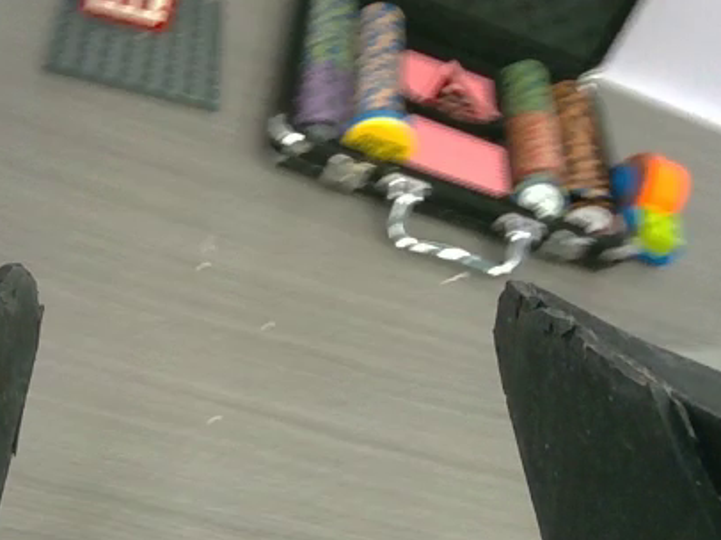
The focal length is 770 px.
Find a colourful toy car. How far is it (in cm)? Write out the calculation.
Position in the image: (650, 180)
Opposite edges: (650, 153), (650, 263)
Apparent span = 263 - 153 = 110 px
True span: about 9.3 cm
Distance from the camera = focal length * true span / apparent span = 770 * 9.3 / 110 = 65.1 cm
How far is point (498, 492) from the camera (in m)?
0.458
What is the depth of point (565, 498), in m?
0.113
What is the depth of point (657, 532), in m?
0.085
